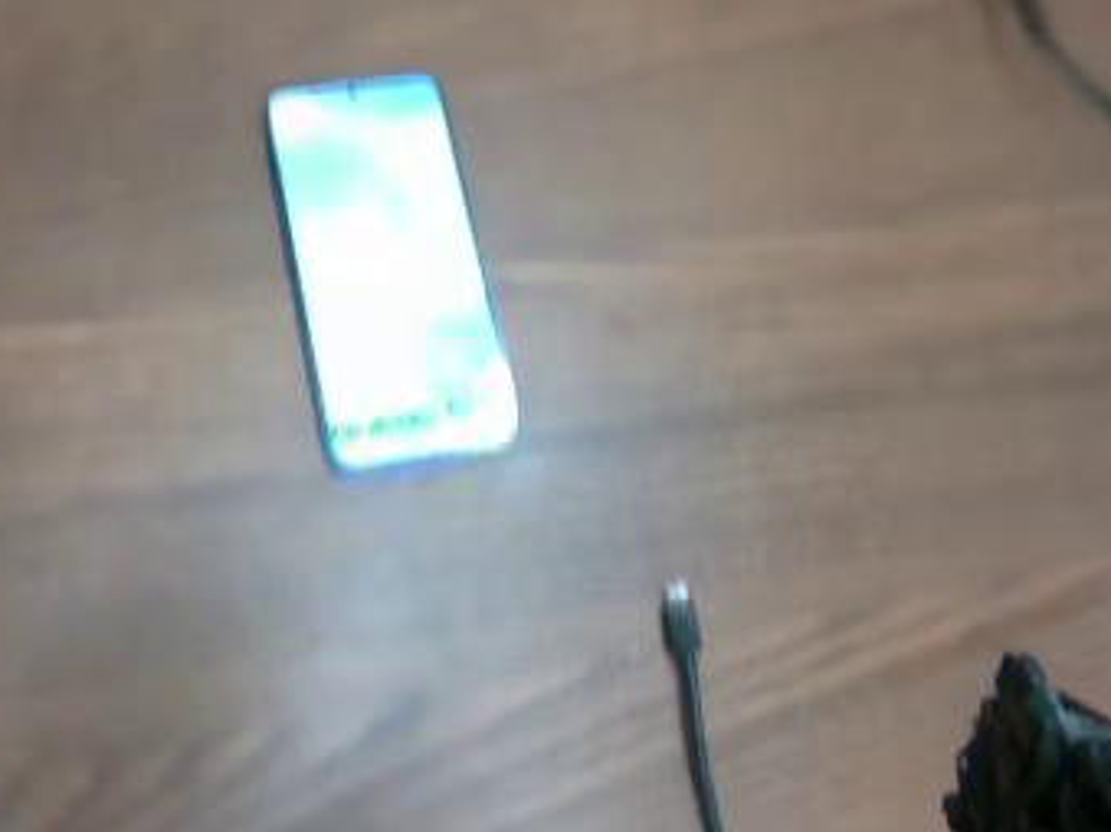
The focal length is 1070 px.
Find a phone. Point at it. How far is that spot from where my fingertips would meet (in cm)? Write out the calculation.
Where the fingertips would meet: at (470, 730), depth ≈ 9.5 cm
Phone: at (401, 332), depth ≈ 41.8 cm
Ahead = object depth − fingertip depth = 41.8 − 9.5 = 32.3 cm
Right of the fingertips ≈ -3.0 cm
Down from the fingertips ≈ -4.2 cm
Distance = √(ahead² + right² + down²) = √(32.3² + (-3.0)² + (-4.2)²) = 32.7 cm
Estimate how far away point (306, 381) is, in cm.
41.4
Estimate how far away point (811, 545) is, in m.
0.438
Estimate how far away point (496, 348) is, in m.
0.425
